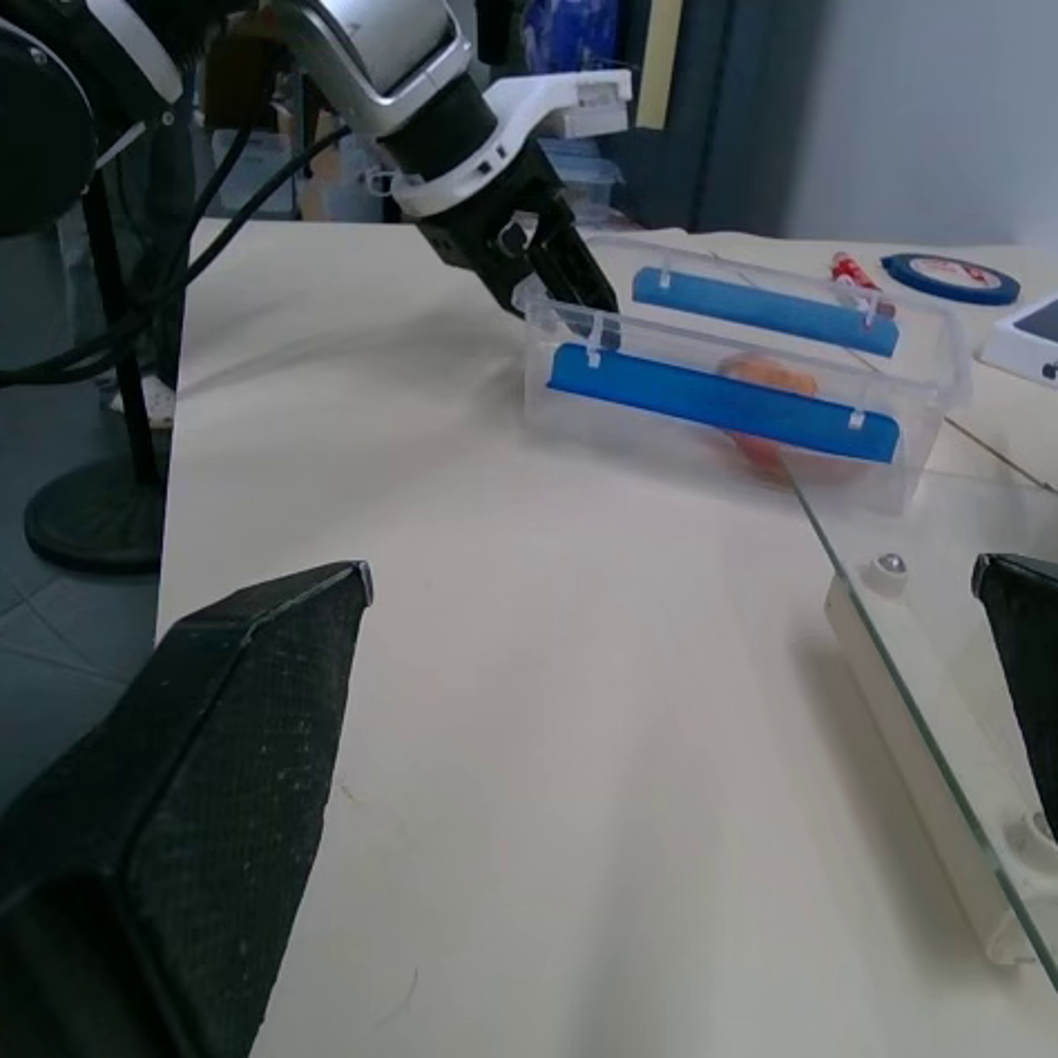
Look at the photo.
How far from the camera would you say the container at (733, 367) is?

Estimated at 36.3 cm.

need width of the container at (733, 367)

It measures about 17.5 cm.

